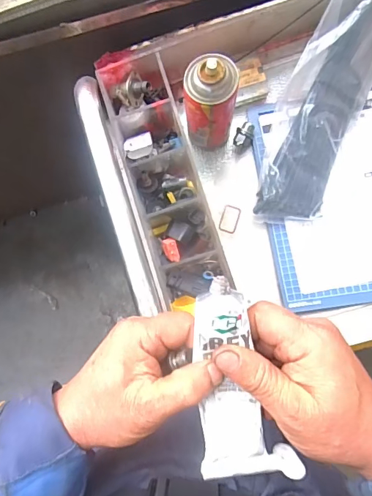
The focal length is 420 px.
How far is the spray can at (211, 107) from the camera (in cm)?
53.0
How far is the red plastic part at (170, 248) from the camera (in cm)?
57.8
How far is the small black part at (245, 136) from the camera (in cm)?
61.2
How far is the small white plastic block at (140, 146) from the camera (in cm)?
54.6
